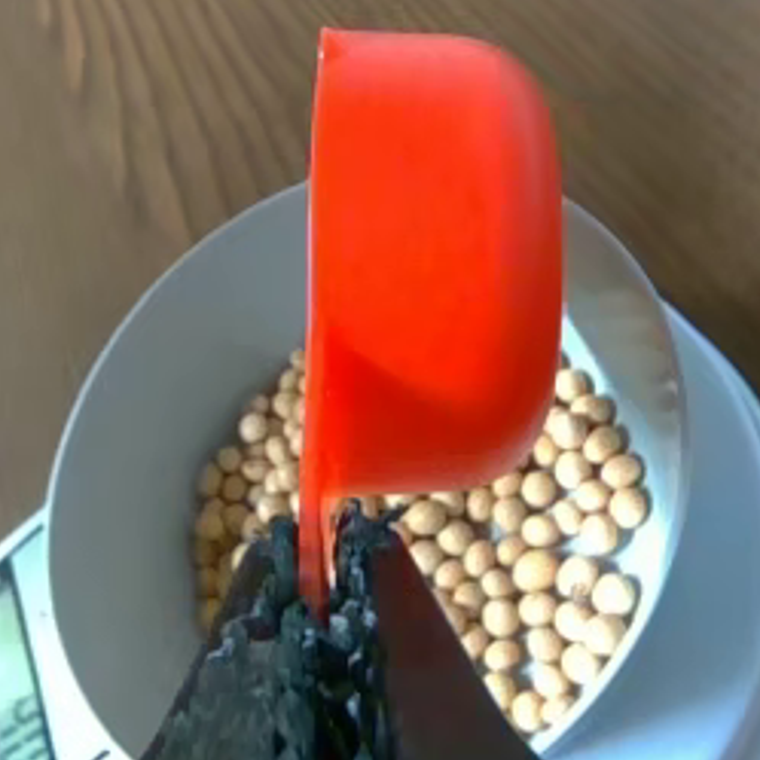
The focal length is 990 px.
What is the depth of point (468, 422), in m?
0.10
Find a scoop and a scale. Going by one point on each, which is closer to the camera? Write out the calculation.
Scoop: pixel (437, 184), depth: about 10.0 cm
Scale: pixel (682, 743), depth: about 16.2 cm
Depths: 10.0 < 16.2
Closer to the camera: scoop
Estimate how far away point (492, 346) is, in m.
0.10
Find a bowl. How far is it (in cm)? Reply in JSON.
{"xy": [215, 328], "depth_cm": 21.8}
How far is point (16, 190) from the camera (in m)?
0.41
